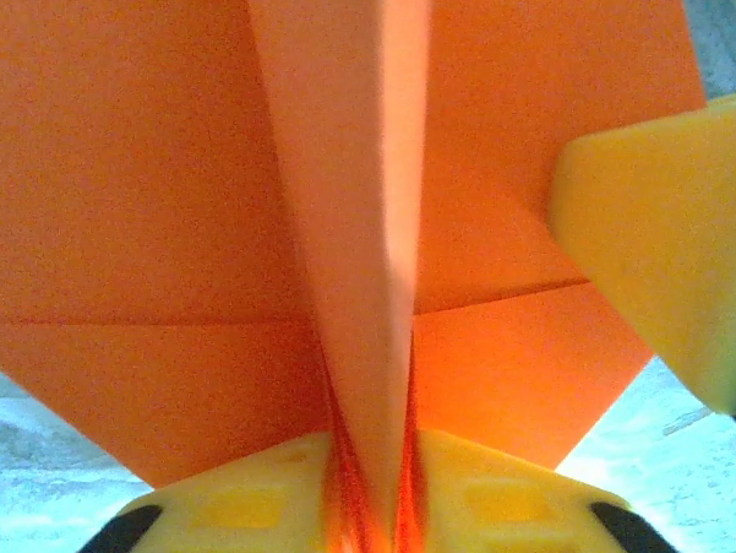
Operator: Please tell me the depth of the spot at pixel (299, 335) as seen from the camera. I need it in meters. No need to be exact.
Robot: 0.08 meters.
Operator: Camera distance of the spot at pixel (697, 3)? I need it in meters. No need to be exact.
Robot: 0.10 meters.
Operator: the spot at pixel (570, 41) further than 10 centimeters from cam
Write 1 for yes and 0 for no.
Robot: 0
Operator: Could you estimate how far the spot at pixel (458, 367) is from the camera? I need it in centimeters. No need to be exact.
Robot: 9 centimeters.
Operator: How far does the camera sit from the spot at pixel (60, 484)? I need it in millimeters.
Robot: 92 millimeters.
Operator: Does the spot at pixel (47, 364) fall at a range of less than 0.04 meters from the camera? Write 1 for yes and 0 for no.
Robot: 0
